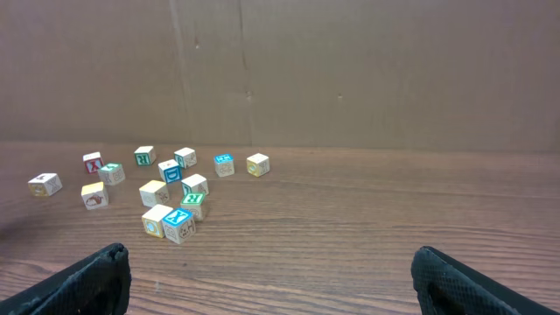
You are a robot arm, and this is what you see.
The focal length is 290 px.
To withdraw sideways from the cream picture cube at (154, 192), should the gripper move to the left or to the right? Answer: Right
How must the picture-face cube at (179, 227) translate in the camera frame (left/right, up/down, forward/back) to arrive where the cream picture cube at (154, 192) is? Roughly is fine. Answer: 6 cm to the left, 4 cm up, 7 cm forward
